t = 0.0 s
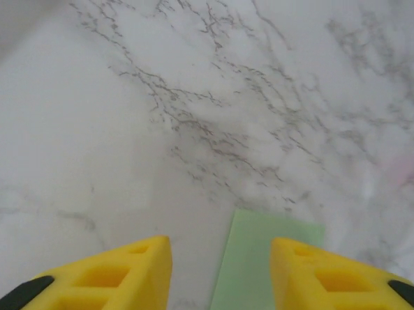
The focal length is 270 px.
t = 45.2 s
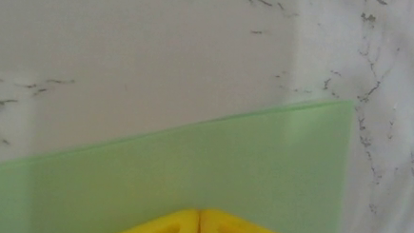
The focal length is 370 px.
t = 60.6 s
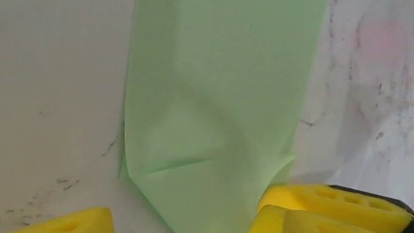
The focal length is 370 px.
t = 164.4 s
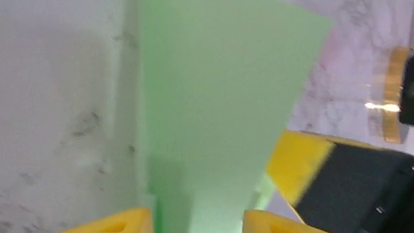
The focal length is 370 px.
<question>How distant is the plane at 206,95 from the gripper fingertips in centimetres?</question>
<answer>6.6</answer>
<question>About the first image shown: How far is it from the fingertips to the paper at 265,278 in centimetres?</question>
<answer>11.9</answer>
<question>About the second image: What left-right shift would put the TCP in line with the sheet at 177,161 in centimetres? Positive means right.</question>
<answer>-0.5</answer>
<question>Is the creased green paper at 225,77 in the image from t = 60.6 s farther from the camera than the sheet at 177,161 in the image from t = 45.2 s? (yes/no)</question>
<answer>yes</answer>
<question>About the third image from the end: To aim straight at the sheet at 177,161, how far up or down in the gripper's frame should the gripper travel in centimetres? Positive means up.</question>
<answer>+2.1</answer>
